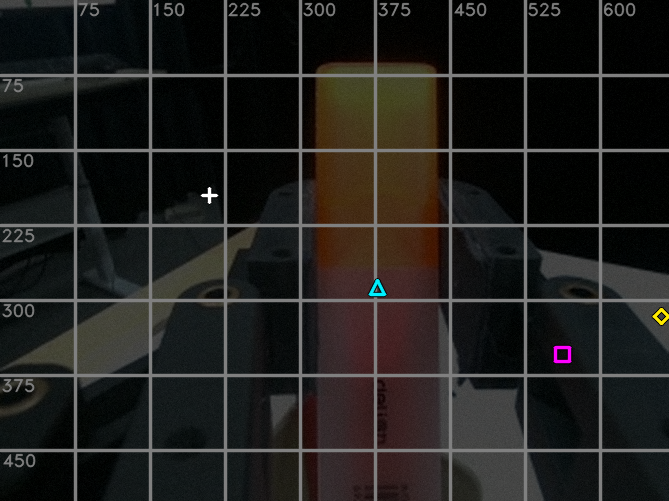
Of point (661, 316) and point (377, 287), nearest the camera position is point (377, 287).
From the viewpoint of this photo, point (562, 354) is 0.066 m away.
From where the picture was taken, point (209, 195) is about 2.501 m away.
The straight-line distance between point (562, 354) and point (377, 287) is 0.040 m.
